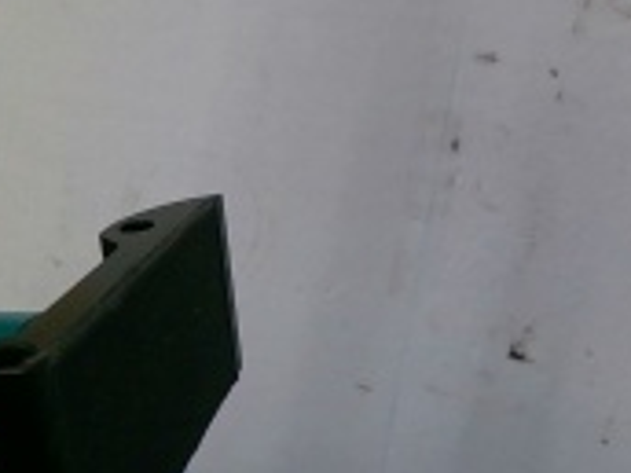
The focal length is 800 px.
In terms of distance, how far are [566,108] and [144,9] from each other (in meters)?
0.157

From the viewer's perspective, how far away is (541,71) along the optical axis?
0.256 metres

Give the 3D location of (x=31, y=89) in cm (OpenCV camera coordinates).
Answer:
(-10.3, -5.5, 32.7)

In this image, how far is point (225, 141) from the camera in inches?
11.82

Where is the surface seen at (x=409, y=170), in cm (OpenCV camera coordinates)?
(3.3, -2.3, 27.7)

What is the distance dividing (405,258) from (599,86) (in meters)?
0.089

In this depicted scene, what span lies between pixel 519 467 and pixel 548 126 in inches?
4.72

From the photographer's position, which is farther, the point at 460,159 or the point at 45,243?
the point at 45,243

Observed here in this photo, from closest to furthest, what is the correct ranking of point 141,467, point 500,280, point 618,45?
point 141,467 < point 618,45 < point 500,280

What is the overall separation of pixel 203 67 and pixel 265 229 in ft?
0.204

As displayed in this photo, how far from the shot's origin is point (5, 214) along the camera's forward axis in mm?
337

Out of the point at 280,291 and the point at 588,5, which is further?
the point at 280,291

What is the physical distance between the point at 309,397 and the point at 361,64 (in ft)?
0.399

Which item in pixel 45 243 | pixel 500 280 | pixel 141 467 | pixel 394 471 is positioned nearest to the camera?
pixel 141 467

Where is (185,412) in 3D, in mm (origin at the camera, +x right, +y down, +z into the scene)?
(-14, 20, 98)

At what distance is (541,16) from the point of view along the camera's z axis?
0.835 feet

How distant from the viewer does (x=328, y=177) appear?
28.8cm

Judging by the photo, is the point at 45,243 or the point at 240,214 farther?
the point at 45,243

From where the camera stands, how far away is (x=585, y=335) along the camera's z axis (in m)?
0.260

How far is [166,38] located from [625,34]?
163 millimetres

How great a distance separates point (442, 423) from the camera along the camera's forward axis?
282 millimetres

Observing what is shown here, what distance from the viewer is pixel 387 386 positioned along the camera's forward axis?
28.8 centimetres

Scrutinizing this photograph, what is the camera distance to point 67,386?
7.5 cm
